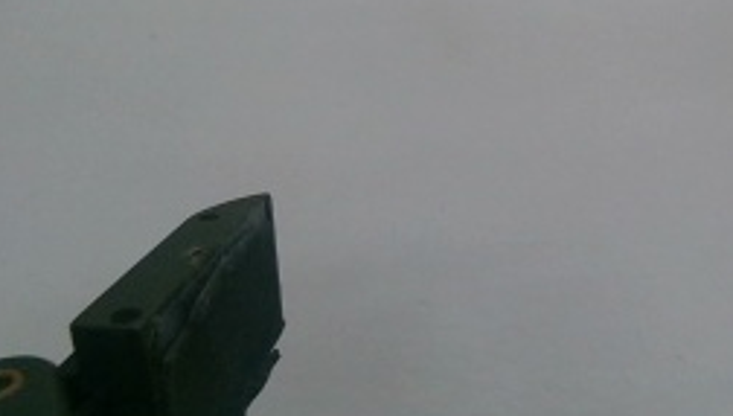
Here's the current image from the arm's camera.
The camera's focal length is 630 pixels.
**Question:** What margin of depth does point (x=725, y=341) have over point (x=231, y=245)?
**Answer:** It's 83 mm farther away.

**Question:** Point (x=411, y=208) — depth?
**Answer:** I'd say 205 mm.

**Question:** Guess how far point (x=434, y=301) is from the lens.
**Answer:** About 179 mm.

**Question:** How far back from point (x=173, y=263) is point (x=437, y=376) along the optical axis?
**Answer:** Something like 80 mm.

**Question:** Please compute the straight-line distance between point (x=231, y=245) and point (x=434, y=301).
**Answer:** 103 mm or so.

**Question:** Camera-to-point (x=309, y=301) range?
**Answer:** Roughly 179 mm.

